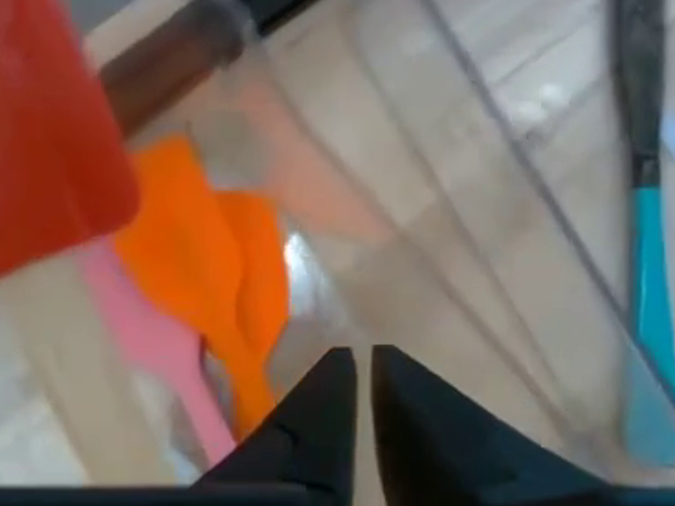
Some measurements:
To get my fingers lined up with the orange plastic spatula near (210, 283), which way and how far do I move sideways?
Left: 47 millimetres.

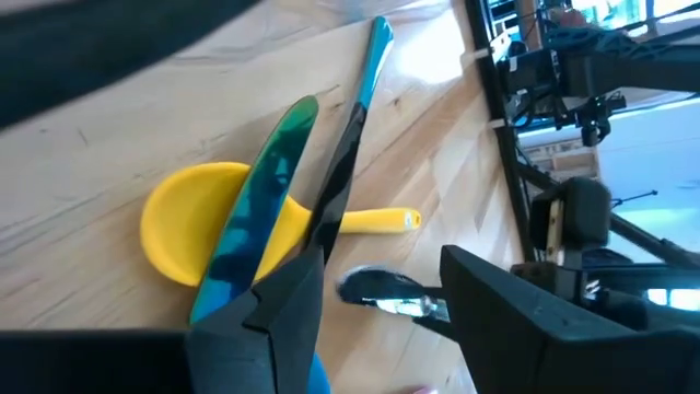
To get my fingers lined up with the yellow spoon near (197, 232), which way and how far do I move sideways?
Left: 60 millimetres.

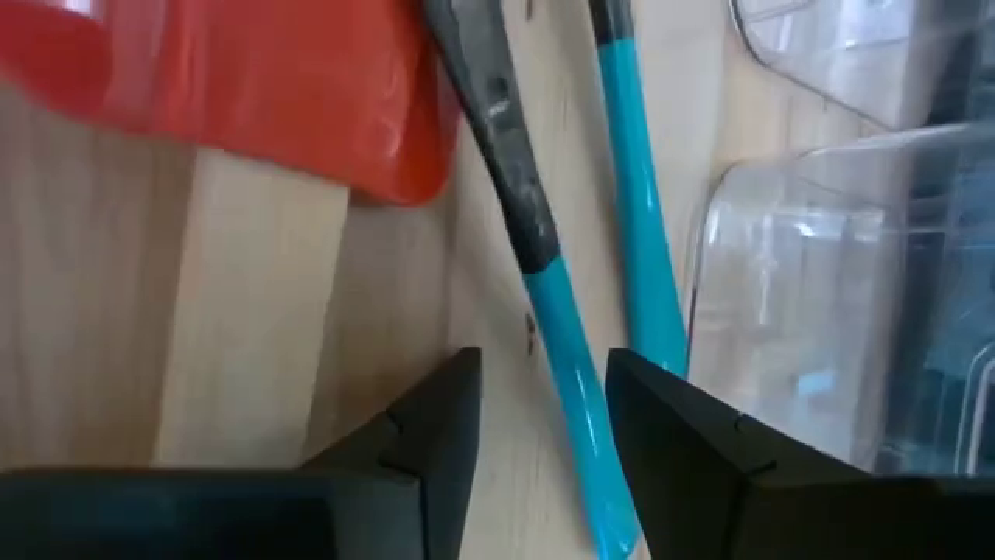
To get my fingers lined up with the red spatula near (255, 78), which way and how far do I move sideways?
Left: 41 millimetres.

